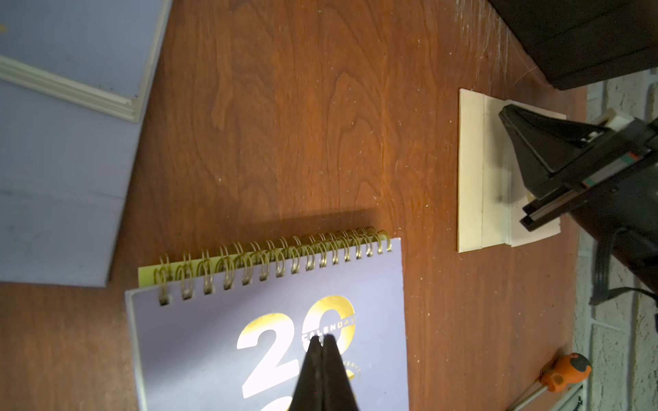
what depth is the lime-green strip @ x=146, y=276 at 10.5 centimetres
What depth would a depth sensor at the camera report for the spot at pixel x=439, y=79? 21.1 centimetres
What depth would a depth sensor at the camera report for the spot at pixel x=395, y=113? 18.9 centimetres
